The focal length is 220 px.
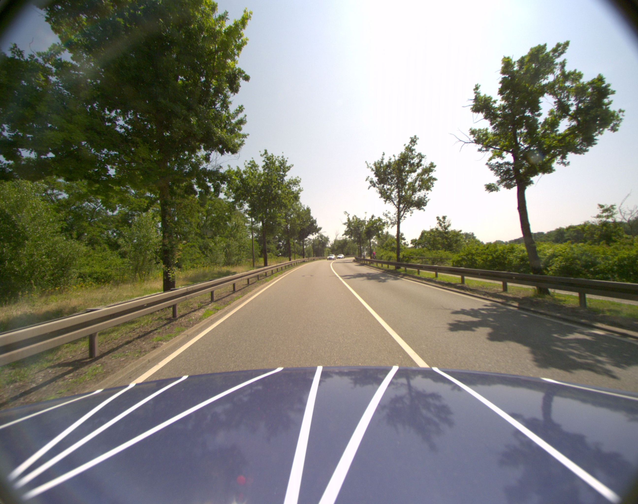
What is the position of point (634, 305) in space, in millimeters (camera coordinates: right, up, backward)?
(5426, -884, -3871)

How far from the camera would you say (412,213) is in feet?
55.7

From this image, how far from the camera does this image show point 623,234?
1258 centimetres

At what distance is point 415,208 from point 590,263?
33.3 ft

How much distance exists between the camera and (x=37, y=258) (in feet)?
32.1

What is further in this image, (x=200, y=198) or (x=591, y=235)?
(x=591, y=235)

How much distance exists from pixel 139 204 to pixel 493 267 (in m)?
28.7

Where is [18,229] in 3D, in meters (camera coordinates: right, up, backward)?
(-11.65, 0.97, -8.65)

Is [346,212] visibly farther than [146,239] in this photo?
Yes

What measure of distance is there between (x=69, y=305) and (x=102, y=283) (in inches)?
339

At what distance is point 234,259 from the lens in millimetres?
26656

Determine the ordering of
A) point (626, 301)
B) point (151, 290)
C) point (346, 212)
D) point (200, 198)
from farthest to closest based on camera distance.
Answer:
point (346, 212)
point (151, 290)
point (200, 198)
point (626, 301)

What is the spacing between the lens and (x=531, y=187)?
6.25m

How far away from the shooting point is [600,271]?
7.48m

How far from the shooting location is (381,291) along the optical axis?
942cm

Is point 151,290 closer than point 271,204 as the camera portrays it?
Yes

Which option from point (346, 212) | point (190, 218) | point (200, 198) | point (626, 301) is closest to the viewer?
point (626, 301)

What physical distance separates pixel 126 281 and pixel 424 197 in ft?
72.5

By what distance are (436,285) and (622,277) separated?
5.34m

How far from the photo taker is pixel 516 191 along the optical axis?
6.79 m

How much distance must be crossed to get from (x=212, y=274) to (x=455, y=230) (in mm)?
23237

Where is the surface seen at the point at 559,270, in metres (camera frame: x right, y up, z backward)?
(9.28, -0.63, -8.68)

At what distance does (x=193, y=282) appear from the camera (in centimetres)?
1350
